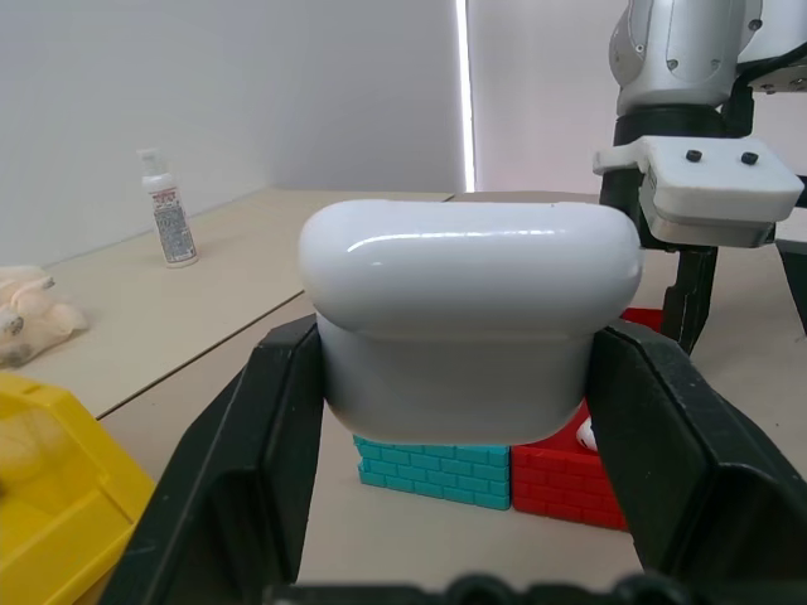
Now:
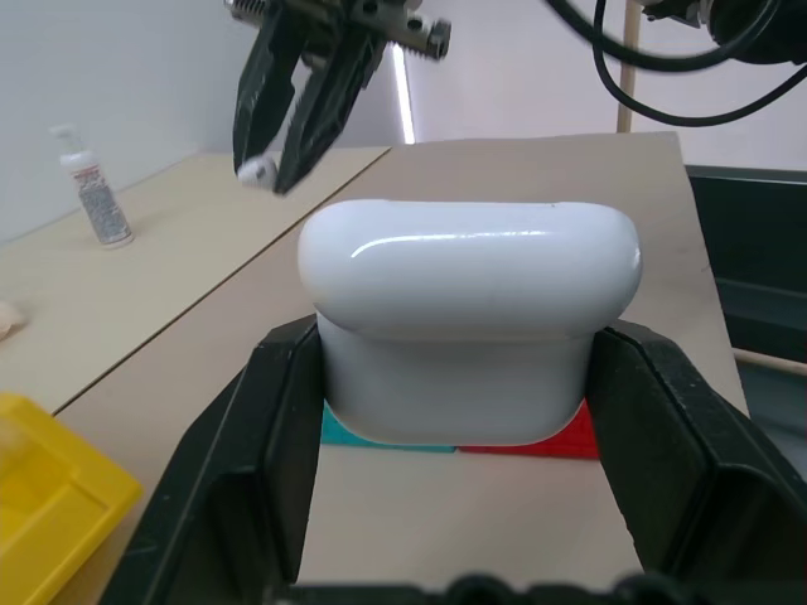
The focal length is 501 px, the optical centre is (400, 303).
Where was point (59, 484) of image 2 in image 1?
[89, 489]
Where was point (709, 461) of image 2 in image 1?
on the gripper
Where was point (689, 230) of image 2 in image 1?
[776, 294]
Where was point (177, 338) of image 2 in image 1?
[226, 357]
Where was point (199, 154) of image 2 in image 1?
[269, 188]
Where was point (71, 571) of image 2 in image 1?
[85, 585]
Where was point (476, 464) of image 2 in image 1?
[530, 525]
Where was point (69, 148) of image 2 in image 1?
[152, 169]
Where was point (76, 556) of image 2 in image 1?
[93, 569]
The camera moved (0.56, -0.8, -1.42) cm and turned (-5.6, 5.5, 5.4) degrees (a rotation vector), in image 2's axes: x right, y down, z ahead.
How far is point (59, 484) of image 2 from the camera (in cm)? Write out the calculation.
In image 1: (89, 489)
Lens distortion: small
With the camera's turn undone = (89, 489) rotated by (5.6, -5.5, -5.4) degrees = (48, 476)
Disparity in x = 48 − 59 = -11 px
Pixels from centre = 48 − 400 = -352 px
Depth = (focal length × move right − pixels from centre × move ahead) / disparity = (501 × 0.56 − (-352) × (-1.42)) / (-11) = (280.56 − 499.84) / (-11) = -219.28 / (-11) = 19.9 cm
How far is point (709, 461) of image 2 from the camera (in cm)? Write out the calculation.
In image 1: it moves with the camera, so can't triangulate
Depth by eye ≈ 5.9 cm
